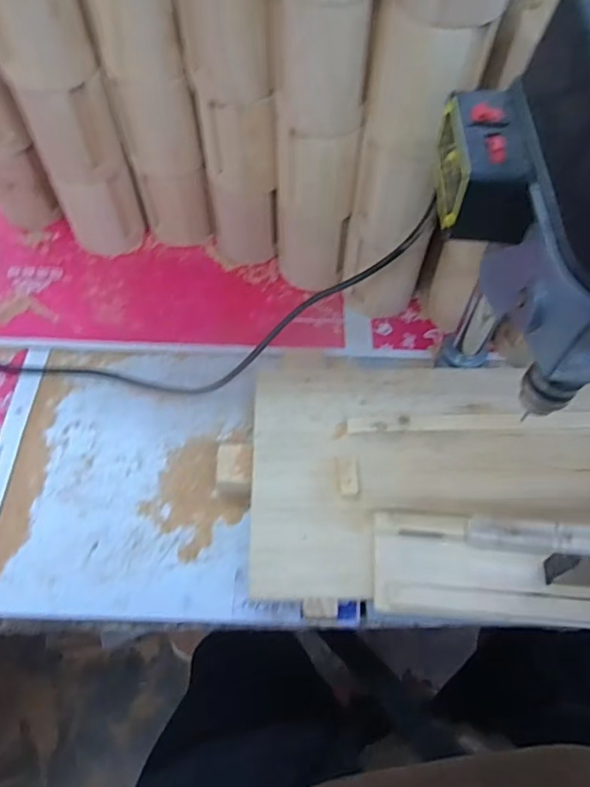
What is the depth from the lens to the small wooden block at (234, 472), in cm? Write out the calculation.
Opposite edges: (234, 443), (234, 494)
Actual size across the line of sight ~ 4.6 cm
Apparent size = 494 - 443 = 51 px
Focal length ~ 550 px
Depth = focal length * actual size / apparent size = 550 * 4.6 / 51 = 49.6 cm
